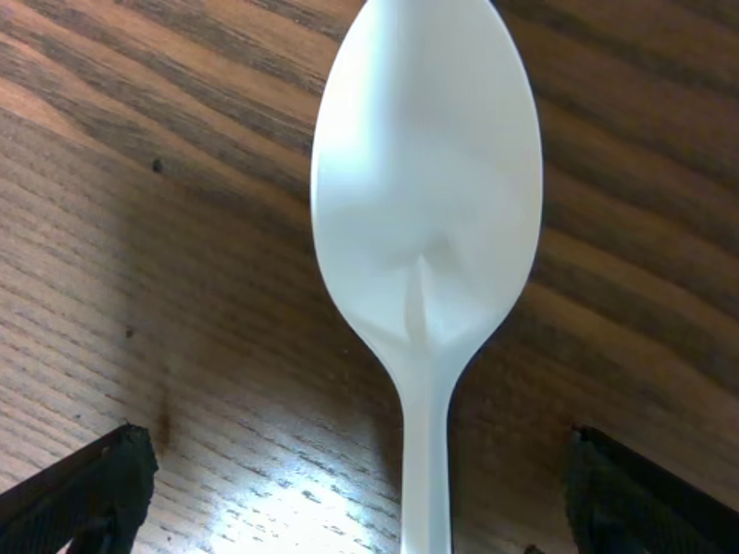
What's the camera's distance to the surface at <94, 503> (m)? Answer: 0.075 m
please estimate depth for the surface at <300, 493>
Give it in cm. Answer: 10.0 cm
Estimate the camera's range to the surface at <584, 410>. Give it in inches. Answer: 3.8 in
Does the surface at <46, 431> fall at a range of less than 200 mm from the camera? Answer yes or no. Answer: yes
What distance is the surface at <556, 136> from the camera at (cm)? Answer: 9.1 cm
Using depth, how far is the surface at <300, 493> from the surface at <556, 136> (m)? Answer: 0.085 m
